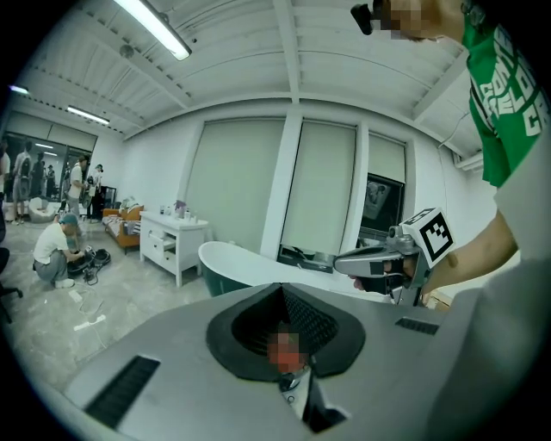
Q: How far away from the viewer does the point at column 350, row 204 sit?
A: Somewhere near 1.5 m.
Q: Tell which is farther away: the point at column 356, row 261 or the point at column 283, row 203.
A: The point at column 283, row 203 sits farther back.
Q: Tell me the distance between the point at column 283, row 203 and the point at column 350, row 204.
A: Somewhere around 0.9 m.
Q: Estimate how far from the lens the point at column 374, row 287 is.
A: Maybe 0.2 m.
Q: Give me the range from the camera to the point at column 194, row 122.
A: 1.8 m from the camera.
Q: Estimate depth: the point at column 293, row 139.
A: I'd say 1.5 m.
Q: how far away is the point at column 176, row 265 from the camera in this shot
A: It's 1.3 m away.
